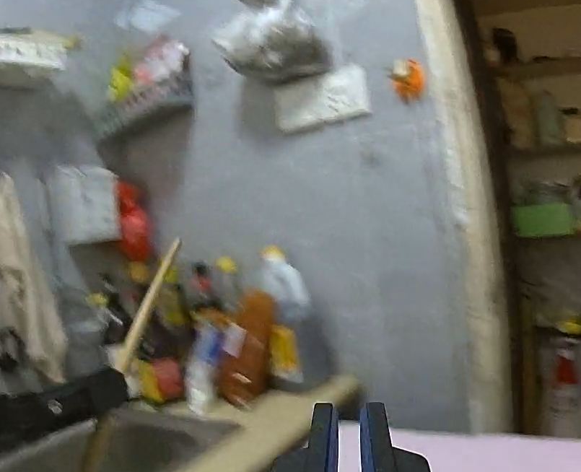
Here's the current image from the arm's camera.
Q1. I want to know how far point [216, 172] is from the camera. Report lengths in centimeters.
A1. 92

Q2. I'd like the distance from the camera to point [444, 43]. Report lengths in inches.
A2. 26

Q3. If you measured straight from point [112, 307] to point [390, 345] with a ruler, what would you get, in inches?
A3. 22

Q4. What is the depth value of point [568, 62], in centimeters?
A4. 157

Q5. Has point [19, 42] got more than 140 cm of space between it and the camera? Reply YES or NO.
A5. NO

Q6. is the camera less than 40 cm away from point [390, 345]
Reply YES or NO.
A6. NO

